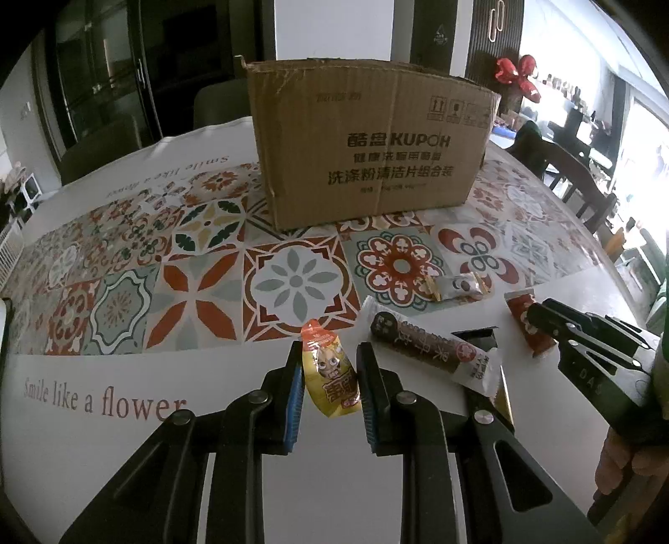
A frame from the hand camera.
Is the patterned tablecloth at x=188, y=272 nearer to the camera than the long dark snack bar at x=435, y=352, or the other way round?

The long dark snack bar

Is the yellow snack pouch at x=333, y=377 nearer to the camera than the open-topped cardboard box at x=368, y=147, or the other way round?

The yellow snack pouch

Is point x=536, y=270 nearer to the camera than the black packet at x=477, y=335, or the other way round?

The black packet at x=477, y=335

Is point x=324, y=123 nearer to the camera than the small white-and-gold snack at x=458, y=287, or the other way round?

Point x=324, y=123

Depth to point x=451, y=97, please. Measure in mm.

158 mm

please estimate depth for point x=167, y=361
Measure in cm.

15.9 cm

